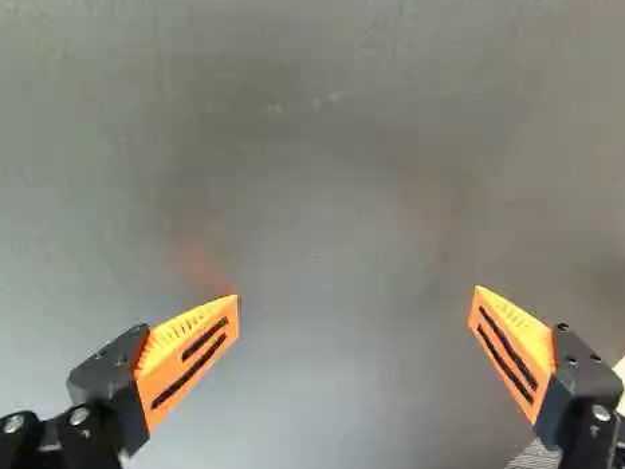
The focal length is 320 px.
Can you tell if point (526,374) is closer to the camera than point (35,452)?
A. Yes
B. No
B
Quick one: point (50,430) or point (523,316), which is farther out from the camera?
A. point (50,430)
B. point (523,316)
B
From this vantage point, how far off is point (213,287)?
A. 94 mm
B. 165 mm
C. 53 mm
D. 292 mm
B
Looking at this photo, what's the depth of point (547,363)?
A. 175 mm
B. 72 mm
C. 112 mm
C
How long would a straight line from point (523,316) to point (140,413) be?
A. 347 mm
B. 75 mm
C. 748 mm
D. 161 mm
D
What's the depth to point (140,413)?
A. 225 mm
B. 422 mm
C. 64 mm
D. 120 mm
D
